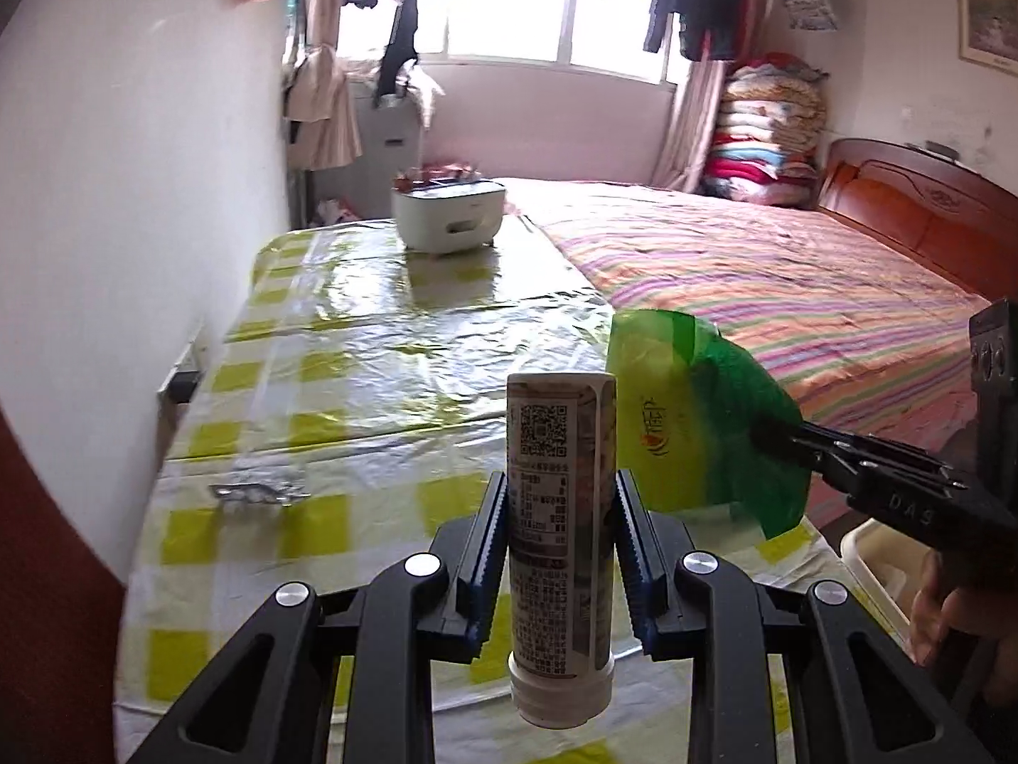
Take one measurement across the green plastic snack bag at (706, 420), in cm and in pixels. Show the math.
True size: about 9.1 cm
Opposite edges: (685, 509), (726, 340)
Size in pixels = sqrt((726 - 685)^2 + (509 - 340)^2) = 174 px
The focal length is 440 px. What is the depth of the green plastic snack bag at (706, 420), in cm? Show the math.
Distance = focal length * true size / size in pixels = 440 * 9.1 / 174 = 23.0 cm
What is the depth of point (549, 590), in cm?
9.2
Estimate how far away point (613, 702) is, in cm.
19.5
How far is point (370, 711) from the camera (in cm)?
4.0
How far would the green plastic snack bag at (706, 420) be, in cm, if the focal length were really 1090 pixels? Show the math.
Distance = focal length * true size / size in pixels = 1090 * 9.1 / 174 = 57.0 cm
